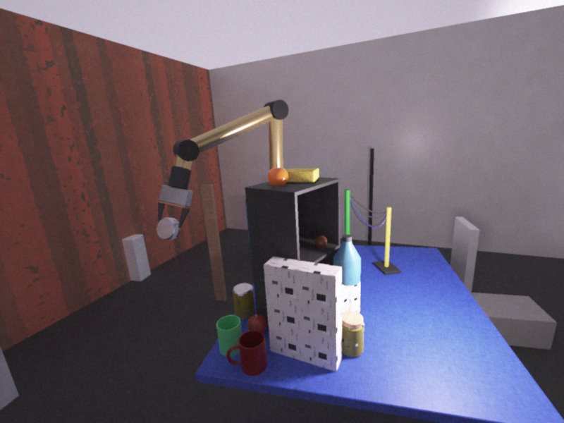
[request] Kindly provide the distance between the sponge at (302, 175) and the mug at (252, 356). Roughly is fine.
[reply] Approx. 21 in.
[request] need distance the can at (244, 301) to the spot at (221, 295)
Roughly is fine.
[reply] Approx. 70 in.
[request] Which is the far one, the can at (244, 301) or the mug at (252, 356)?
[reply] The can.
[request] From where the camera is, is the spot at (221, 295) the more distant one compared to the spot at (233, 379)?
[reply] Yep.
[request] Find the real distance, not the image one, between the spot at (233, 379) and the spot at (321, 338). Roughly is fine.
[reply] Approx. 11 in.
